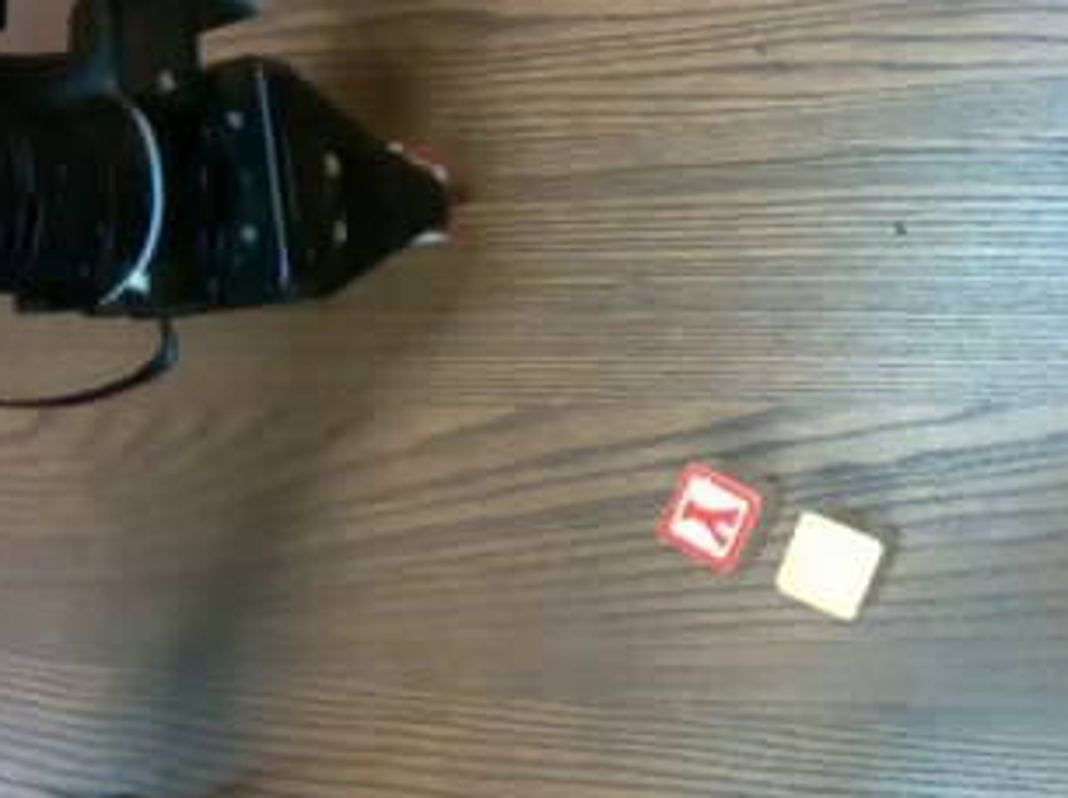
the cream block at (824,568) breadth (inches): 1.3
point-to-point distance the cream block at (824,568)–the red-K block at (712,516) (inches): 1.7
